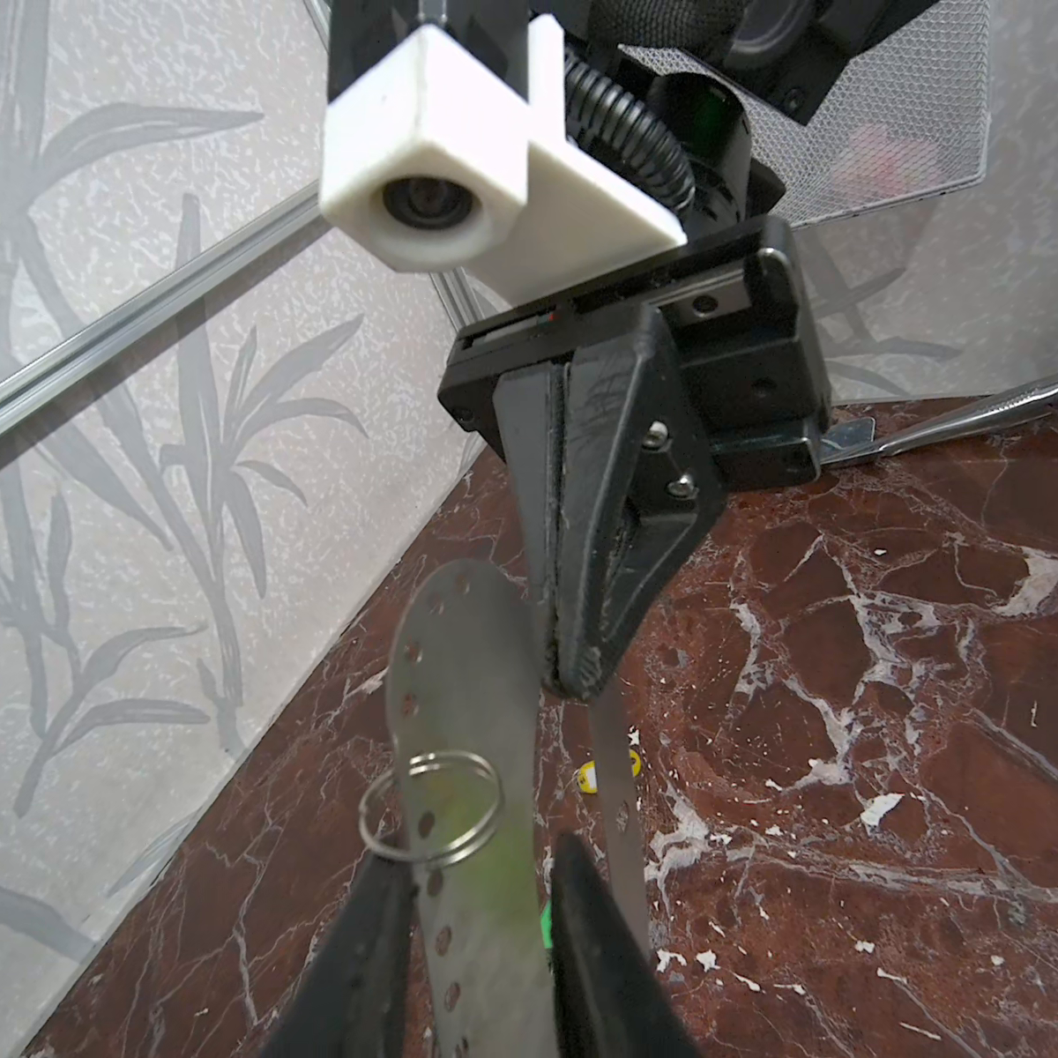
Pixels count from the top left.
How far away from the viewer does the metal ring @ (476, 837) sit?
Somewhere near 11.0 cm.
